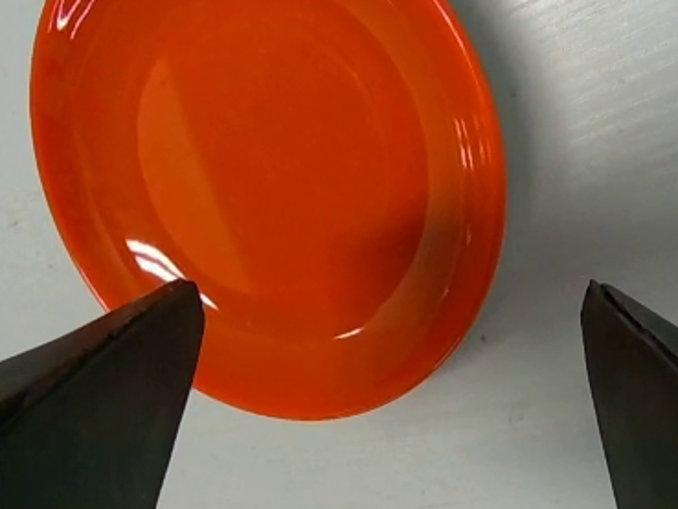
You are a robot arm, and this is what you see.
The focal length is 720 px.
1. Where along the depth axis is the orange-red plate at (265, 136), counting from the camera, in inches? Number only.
8
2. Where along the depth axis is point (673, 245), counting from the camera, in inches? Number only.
7
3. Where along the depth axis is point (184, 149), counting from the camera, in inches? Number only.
9
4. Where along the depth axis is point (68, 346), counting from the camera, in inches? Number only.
4
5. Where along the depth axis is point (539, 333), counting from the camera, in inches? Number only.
8
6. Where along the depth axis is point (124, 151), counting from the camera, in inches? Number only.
9
